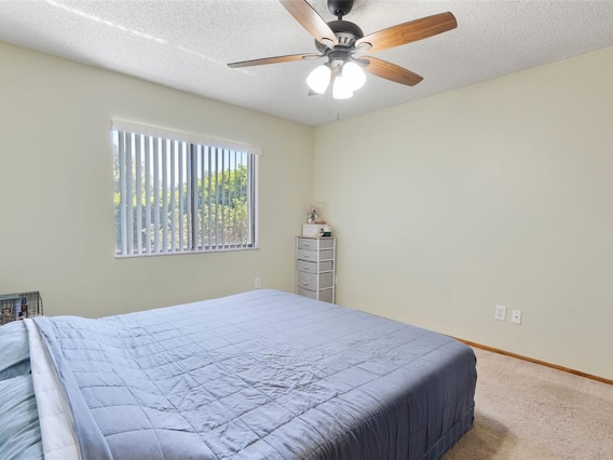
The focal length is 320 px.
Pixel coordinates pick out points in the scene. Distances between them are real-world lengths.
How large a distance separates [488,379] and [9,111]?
163 inches

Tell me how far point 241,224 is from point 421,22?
2.99m

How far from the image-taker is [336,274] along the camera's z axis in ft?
14.3

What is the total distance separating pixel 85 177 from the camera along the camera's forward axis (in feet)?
9.49

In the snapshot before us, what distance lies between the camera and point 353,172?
163 inches

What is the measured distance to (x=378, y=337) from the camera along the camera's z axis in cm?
177

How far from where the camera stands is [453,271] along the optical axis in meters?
3.20

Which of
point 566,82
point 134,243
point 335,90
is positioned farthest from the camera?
point 134,243

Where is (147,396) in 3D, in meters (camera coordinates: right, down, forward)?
(-0.55, 0.58, 1.15)

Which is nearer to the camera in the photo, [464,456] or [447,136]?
[464,456]

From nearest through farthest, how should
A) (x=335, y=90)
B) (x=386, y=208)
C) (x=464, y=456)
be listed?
(x=464, y=456)
(x=335, y=90)
(x=386, y=208)

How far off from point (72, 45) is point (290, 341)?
8.89 ft

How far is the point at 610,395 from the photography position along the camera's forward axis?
2.15 m

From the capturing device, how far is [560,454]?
1.62 m

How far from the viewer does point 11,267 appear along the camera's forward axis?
2597 millimetres

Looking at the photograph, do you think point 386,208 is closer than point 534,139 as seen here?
No

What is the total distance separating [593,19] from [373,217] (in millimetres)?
2483

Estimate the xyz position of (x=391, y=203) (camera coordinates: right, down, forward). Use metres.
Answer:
(0.99, -0.31, 3.73)

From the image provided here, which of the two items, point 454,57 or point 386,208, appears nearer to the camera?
point 454,57

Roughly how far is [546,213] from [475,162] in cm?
76

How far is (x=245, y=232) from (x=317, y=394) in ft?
9.83

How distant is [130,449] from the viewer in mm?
835

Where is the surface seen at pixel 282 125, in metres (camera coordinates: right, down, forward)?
(-0.31, -1.37, 4.28)
